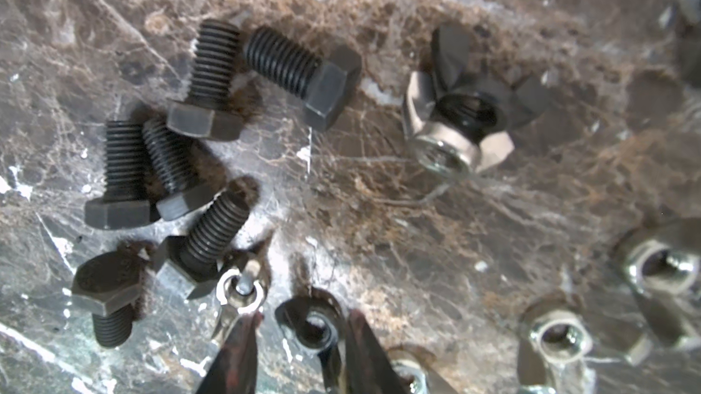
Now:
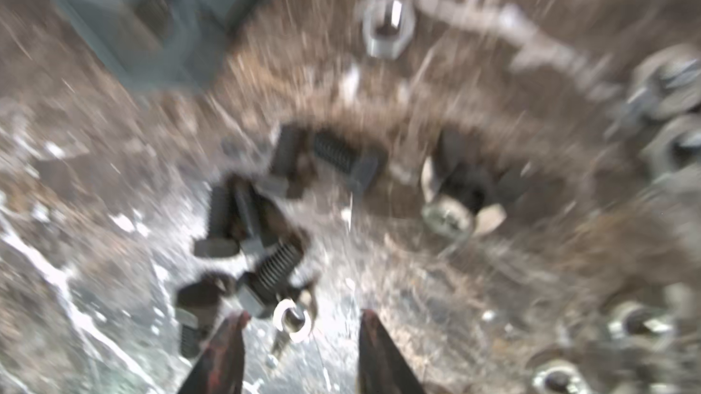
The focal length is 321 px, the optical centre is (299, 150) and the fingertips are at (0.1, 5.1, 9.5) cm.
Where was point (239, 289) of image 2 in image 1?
[162, 263]
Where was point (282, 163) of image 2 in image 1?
[208, 87]
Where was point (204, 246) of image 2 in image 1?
[101, 211]
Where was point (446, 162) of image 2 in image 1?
[442, 76]
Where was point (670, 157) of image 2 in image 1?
out of view
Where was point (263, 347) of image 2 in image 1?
[207, 322]
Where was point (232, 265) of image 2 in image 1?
[155, 228]
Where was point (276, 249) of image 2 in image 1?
[210, 207]
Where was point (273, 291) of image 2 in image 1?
[211, 260]
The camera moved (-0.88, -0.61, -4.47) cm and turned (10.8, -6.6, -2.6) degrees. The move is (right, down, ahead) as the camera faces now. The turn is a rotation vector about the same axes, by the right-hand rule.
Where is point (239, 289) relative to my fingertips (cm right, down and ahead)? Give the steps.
Same point in image 1: (162, 263)
Lens distortion: small
Corrected for the turn = (162, 263) rotated by (-10.8, 6.6, 2.6) degrees = (188, 324)
Shift in x = 188 − 239 = -51 px
Pixels from centre = 188 − 299 = -111 px
Depth = (focal length × move right − pixels from centre × move ahead) ÷ shift = (321 × (-0.88) − (-111) × (-4.47)) ÷ (-51) = (-282.48 − 496.17) ÷ (-51) = -778.65 ÷ (-51) = 15.3 cm
Right of the camera ≈ -2.8 cm
Down from the camera ≈ 6.2 cm
Offset = (right, down, depth) − fingertips = (-2.8, 6.2, 15.3) − (0.1, 5.1, 9.5) = (-2.9, 1.1, 5.8) cm
Would closing now pinch that exact spot? no
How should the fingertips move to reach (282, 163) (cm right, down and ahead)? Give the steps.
Same point in image 1: (208, 87)
Lens distortion: small
Corrected for the turn = (208, 87) rotated by (-10.8, 6.6, 2.6) degrees = (250, 146)
Shift in x = 250 − 282 = -32 px
Pixels from centre = 250 − 299 = -49 px
Depth = (focal length × move right − pixels from centre × move ahead) ÷ shift = (321 × (-0.88) − (-49) × (-4.47)) ÷ (-32) = (-282.48 − 219.03) ÷ (-32) = -501.51 ÷ (-32) = 15.7 cm
Right of the camera = (x − centre x) × depth ÷ focal length = (282 − 299) × 15.7 ÷ 321 = -0.8 cm
Down from the camera = (y − centre y) × depth ÷ focal length = (163 − 150) × 15.7 ÷ 321 = 0.6 cm
Offset = (right, down, depth) − fingertips = (-0.8, 0.6, 15.7) − (0.1, 5.1, 9.5) = (-0.9, -4.5, 6.2) cm
Would closing now pinch that exact spot? no
